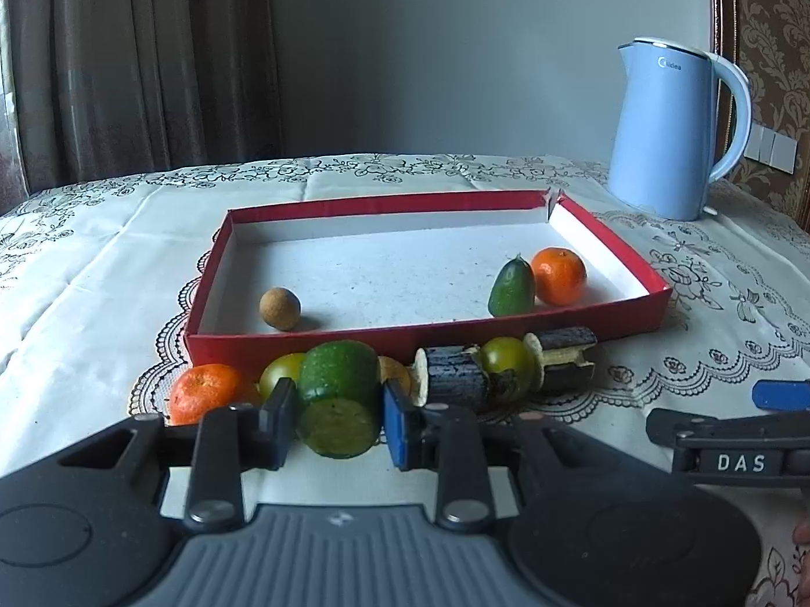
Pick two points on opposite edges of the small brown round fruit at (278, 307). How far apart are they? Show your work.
Actual span ≈ 2.7 cm
Opposite edges: (260, 298), (299, 319)
Span in the image = √((299 − 260)² + (319 − 298)²) = 44 px
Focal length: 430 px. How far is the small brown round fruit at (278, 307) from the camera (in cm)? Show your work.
Depth = focal length × actual span / span in the image = 430 × 2.7 / 44 = 26.4 cm
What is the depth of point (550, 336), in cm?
20.9
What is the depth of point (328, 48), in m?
1.130
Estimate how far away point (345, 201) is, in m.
0.382
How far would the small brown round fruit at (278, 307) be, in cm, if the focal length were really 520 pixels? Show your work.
Depth = focal length × actual span / span in the image = 520 × 2.7 / 44 = 31.9 cm
